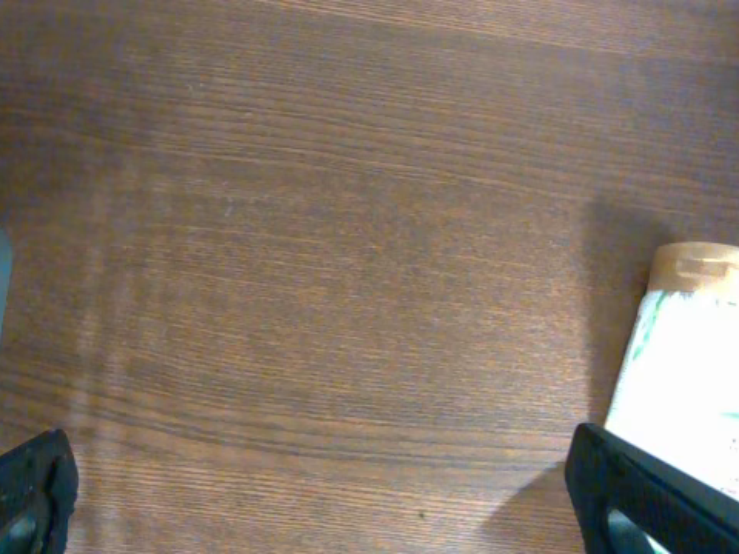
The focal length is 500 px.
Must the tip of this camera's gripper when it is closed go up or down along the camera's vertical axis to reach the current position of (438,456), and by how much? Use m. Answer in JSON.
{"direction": "down", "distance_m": 0.065}

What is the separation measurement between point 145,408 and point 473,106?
26.7cm

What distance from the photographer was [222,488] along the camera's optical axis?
0.260 metres

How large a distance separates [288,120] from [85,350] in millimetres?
179

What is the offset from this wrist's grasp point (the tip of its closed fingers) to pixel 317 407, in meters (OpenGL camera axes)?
(-0.019, -0.038, -0.180)

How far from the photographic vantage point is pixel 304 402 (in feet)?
0.900

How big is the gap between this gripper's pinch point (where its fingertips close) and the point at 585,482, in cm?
4.8

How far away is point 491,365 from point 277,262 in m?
0.136

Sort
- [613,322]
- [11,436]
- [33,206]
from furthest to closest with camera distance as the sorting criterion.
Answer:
[613,322] → [33,206] → [11,436]

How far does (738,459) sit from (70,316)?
35.2 cm

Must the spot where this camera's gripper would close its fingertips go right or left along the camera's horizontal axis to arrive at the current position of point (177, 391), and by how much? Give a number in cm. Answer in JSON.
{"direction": "left", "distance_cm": 9.6}

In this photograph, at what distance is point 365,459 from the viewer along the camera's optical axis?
0.273 metres

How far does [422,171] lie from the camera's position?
0.311 meters

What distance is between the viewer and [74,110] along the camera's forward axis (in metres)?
0.289

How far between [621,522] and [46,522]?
0.096 m

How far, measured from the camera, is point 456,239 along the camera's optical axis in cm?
30.5

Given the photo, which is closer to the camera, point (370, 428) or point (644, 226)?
point (370, 428)

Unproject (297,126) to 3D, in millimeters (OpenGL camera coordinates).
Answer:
(-45, 93, -306)

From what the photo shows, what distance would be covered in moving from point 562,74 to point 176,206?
26.1cm

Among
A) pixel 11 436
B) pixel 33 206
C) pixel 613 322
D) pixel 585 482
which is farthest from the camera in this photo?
pixel 613 322

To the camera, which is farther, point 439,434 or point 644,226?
point 644,226

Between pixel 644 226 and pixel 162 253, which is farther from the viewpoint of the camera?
pixel 644 226

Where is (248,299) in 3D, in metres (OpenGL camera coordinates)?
(-0.069, -0.013, -0.281)

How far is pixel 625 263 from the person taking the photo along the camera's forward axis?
316 mm

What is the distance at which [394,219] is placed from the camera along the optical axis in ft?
0.992

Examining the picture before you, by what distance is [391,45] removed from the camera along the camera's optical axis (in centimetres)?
32.6

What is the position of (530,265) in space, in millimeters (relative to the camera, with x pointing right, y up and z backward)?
(95, 7, -308)
